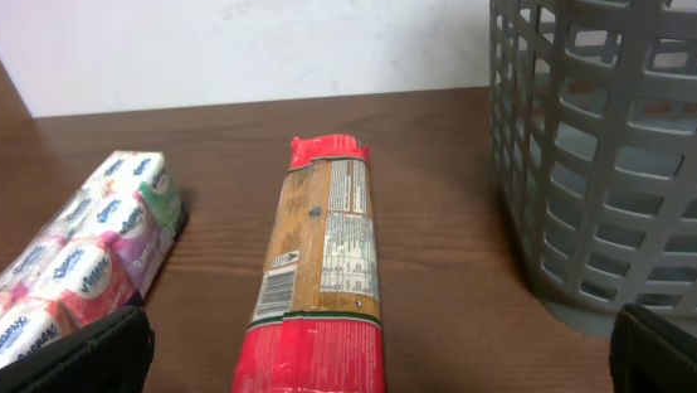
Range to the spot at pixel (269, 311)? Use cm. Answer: 27.2 centimetres
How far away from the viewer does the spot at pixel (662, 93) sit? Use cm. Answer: 15.8 centimetres
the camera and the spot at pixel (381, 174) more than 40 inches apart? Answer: no
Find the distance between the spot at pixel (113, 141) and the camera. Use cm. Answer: 56.5 centimetres
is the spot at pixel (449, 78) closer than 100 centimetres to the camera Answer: yes
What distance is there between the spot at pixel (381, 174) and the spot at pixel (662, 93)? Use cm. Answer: 29.7 centimetres
